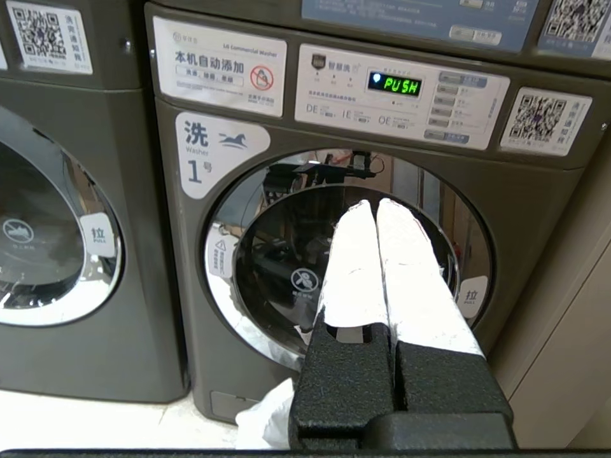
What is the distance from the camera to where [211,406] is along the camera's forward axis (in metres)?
1.104

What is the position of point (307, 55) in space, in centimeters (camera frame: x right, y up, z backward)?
(0.3, 23.1, -55.7)

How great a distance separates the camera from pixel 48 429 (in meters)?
1.111

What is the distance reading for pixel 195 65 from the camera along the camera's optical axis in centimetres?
60.1

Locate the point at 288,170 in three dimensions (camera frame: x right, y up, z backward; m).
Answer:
(-0.025, 0.092, -0.669)

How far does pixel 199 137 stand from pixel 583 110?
0.562m

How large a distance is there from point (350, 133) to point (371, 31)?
0.463ft

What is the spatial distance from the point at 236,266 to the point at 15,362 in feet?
2.328

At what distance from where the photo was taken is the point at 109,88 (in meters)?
0.673

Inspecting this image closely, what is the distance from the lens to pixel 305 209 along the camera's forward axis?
2.335 ft

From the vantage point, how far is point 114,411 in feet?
3.785

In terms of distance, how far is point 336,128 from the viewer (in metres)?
0.607

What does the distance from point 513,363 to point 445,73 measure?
65.4 cm

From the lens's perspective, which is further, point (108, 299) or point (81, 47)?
point (108, 299)

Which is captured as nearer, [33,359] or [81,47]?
[81,47]

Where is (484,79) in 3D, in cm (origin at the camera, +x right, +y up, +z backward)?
(23.8, 19.9, -53.6)

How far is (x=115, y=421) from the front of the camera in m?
1.135

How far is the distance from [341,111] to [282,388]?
59.5 cm

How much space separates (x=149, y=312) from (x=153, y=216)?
0.829 feet

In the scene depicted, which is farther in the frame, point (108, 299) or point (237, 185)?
point (108, 299)

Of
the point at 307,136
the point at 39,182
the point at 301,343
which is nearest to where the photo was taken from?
the point at 307,136

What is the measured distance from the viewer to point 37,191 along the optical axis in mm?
798

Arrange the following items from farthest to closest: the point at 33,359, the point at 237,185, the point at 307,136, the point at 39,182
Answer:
the point at 33,359, the point at 39,182, the point at 237,185, the point at 307,136
